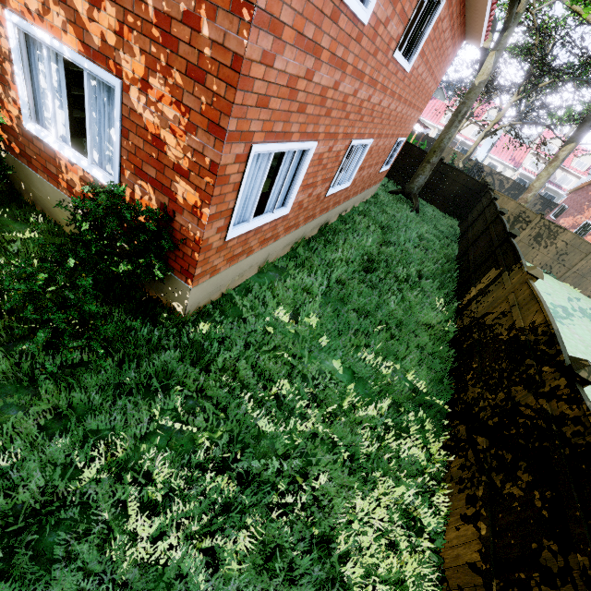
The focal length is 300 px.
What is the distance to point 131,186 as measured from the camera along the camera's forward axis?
4043 millimetres

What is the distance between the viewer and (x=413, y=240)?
12.1 metres

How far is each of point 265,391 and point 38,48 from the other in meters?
5.55

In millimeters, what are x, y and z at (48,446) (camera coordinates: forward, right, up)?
(3059, -2557, -1563)

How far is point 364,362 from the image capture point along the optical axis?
5418 mm

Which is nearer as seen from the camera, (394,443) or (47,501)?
(47,501)

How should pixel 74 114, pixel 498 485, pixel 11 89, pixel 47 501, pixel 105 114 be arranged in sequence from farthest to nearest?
pixel 74 114
pixel 11 89
pixel 105 114
pixel 498 485
pixel 47 501

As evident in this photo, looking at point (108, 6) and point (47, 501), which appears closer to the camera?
point (47, 501)

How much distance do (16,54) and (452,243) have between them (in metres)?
14.9

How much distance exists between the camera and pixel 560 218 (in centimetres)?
2655

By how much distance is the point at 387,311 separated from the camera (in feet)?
23.6

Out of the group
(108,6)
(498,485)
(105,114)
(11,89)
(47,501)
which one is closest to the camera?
(47,501)

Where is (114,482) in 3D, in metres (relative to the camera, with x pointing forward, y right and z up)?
(2.89, -1.78, -1.83)

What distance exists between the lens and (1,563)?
2193 mm

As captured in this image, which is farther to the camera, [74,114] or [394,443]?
[74,114]

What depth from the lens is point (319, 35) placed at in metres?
3.42

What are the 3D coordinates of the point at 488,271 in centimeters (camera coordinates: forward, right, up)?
(828, 542, 66)

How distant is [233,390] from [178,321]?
1.45m

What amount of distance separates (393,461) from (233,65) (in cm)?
511

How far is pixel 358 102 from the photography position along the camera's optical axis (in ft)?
18.8

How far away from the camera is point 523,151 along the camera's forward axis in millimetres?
49469

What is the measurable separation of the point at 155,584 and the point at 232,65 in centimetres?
467

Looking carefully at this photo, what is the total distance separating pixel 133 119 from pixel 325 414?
4743mm
